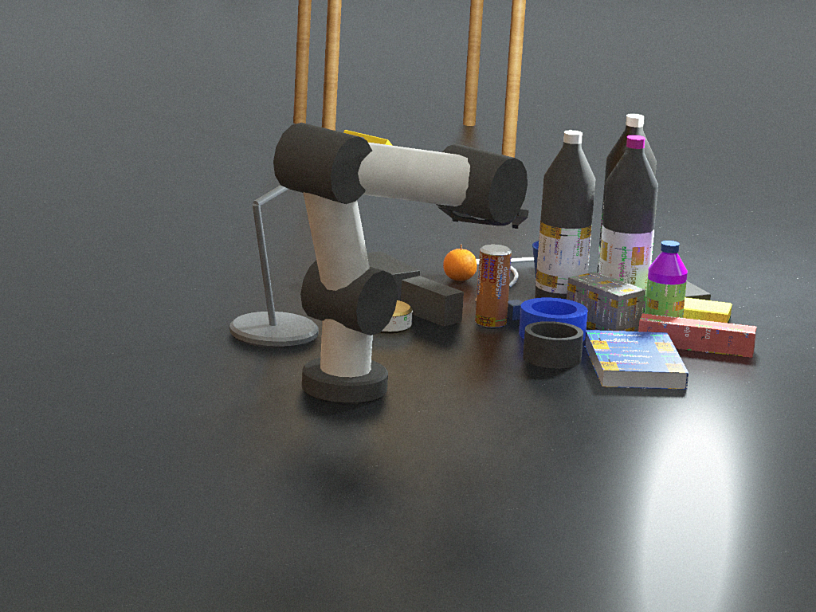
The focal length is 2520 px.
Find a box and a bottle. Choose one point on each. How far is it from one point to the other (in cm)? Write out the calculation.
Box: at (703, 335), depth ≈ 414.7 cm
Bottle: at (666, 283), depth ≈ 419.2 cm
Difference across the image ≈ 10.2 cm
Depth difference = 419.2 - 414.7 = 4.5 cm
Straight-line distance = √(difference across the image² + depth difference²) = √(10.2² + 4.5²) = 11.1 cm
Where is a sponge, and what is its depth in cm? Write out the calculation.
Pixel: (707, 310)
Edge pixels: (684, 308), (730, 313)
Span in pixels = √((730 - 684)² + (313 - 308)²) = 46 px
True span ≈ 7.8 cm
Distance from the camera = focal length · true span / span in pixels = 2520 · 7.8 / 46 = 427.3 cm
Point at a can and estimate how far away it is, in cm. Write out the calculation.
Pixel: (493, 286)
Edge pixels: (490, 328), (496, 245)
Span in pixels = √((496 - 490)² + (328 - 245)²) = 83 px
True span ≈ 14.1 cm
Distance from the camera = focal length · true span / span in pixels = 2520 · 14.1 / 83 = 428.1 cm
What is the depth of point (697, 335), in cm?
415.0
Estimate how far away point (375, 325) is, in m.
3.81
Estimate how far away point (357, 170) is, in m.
3.69
